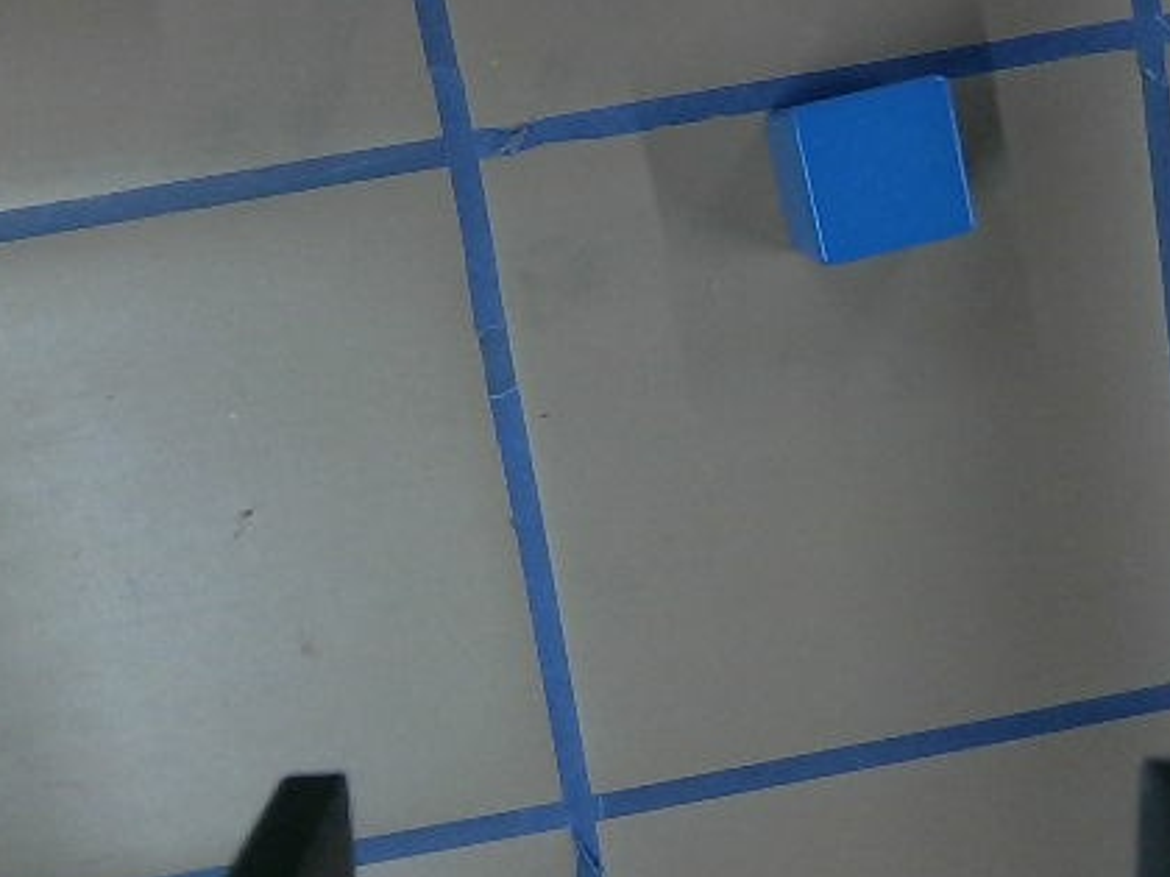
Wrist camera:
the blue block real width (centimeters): 5.8
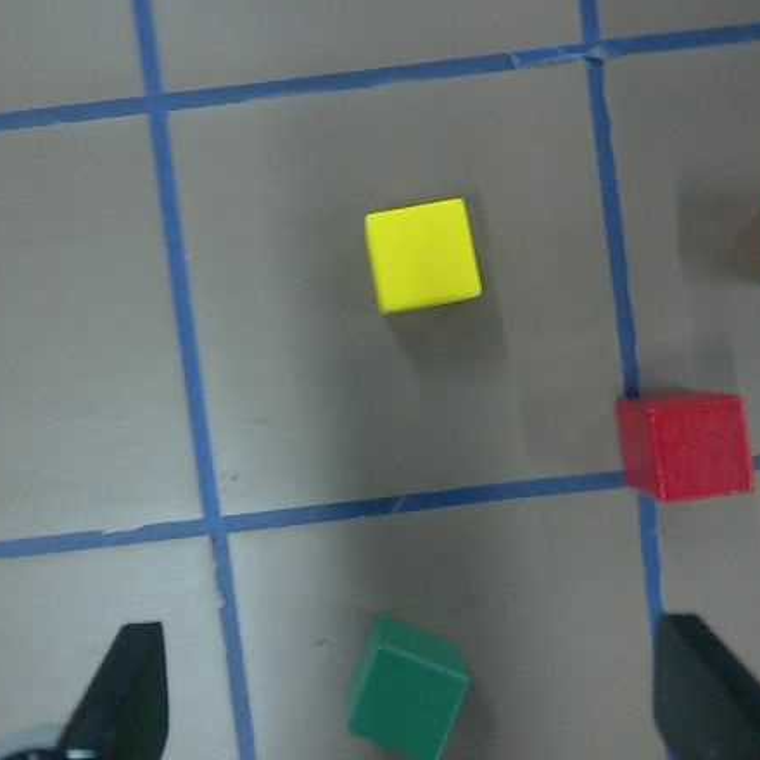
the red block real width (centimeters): 6.3
